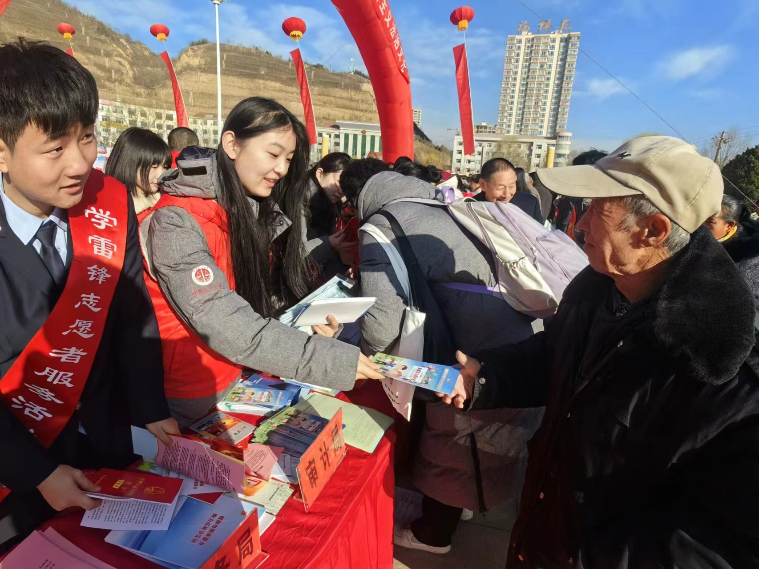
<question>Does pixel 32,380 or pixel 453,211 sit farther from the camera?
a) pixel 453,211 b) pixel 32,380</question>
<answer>a</answer>
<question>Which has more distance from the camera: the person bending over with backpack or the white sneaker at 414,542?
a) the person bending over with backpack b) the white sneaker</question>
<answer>b</answer>
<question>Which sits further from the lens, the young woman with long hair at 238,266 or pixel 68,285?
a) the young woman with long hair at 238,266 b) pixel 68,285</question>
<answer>a</answer>
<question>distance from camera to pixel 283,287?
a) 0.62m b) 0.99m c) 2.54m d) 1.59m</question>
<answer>d</answer>
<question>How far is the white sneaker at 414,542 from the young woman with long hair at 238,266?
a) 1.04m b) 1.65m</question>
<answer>a</answer>
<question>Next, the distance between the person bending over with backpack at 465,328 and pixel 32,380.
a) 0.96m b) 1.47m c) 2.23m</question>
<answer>a</answer>
